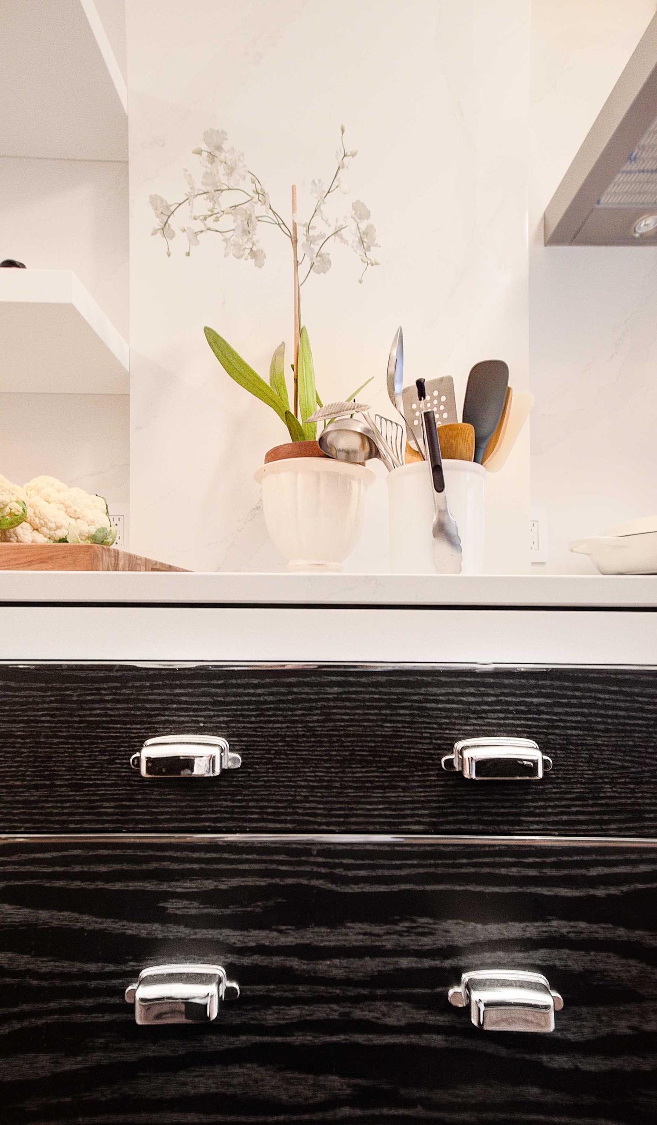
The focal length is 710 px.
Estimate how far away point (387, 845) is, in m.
0.67
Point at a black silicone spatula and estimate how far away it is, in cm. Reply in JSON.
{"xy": [485, 401], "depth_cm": 104.7}
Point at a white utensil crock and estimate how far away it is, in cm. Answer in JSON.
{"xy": [422, 514], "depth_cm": 92.6}
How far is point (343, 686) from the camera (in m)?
0.69
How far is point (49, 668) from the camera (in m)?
0.68
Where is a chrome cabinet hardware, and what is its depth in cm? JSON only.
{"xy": [508, 1000], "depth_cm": 63.0}
